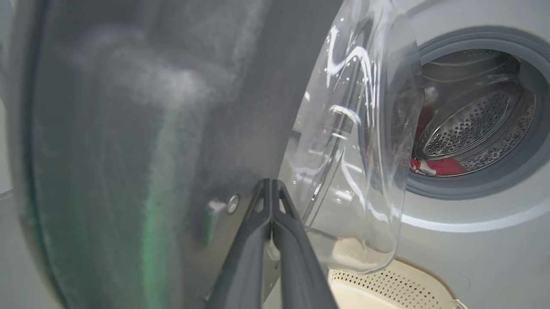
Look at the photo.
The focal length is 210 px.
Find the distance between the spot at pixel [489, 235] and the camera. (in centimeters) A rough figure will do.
I'd estimate 40 cm.
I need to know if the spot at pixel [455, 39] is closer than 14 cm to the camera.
Nope.
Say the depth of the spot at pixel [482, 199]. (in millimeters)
Its depth is about 397 mm.
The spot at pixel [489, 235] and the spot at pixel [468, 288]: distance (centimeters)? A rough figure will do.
Around 18 cm, point to point.
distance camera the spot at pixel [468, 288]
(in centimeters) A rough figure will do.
Looks like 48 cm.
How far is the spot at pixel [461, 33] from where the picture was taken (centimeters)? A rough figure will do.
The depth is 31 cm.
